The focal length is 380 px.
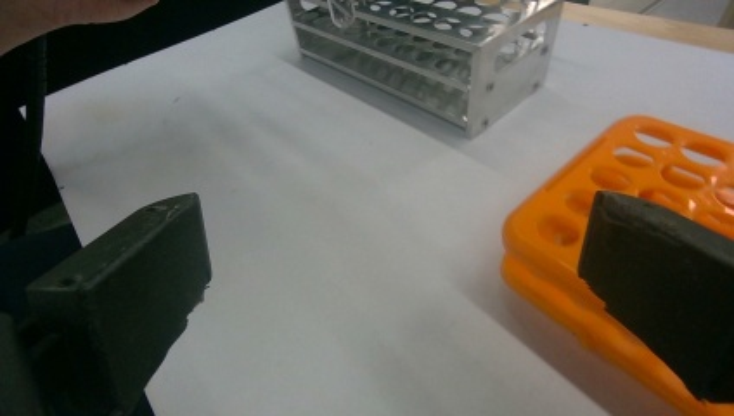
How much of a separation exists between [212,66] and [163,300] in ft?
1.440

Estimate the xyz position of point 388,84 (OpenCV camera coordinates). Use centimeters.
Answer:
(2.0, -11.1, 33.8)

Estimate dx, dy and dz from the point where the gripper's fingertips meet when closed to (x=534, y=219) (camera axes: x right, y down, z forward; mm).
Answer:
(68, -1, 59)

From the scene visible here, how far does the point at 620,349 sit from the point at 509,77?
204 millimetres

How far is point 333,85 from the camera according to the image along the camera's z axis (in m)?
0.376

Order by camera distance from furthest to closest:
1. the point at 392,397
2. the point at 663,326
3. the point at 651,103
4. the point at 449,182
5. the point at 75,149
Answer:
the point at 75,149 → the point at 651,103 → the point at 449,182 → the point at 392,397 → the point at 663,326

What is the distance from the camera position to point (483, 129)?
295 mm

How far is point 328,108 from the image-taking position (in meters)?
0.349

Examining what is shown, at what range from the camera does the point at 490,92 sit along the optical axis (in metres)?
0.275

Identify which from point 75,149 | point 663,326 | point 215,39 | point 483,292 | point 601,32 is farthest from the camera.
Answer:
point 215,39

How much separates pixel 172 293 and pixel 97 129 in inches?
15.58

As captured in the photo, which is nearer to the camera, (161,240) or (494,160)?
(161,240)

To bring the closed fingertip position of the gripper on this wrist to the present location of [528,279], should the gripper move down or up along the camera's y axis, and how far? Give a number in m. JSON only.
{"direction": "down", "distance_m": 0.027}

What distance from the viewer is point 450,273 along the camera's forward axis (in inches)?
8.39

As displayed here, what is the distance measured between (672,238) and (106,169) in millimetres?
387

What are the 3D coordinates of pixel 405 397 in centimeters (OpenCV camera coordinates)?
(1.8, 8.7, 17.2)

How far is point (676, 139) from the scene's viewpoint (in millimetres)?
194

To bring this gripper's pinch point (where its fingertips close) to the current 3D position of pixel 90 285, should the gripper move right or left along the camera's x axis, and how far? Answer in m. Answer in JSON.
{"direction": "left", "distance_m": 0.049}

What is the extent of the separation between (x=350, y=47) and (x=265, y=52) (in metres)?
0.141

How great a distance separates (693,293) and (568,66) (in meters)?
0.343

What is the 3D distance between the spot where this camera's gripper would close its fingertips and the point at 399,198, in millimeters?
147

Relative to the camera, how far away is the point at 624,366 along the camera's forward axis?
0.153 meters

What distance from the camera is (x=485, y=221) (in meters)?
0.235

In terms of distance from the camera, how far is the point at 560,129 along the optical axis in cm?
28.6

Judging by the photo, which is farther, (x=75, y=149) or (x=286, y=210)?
(x=75, y=149)

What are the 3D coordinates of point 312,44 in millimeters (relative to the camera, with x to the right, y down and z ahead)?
(-57, -174, 400)

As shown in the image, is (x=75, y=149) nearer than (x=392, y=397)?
No
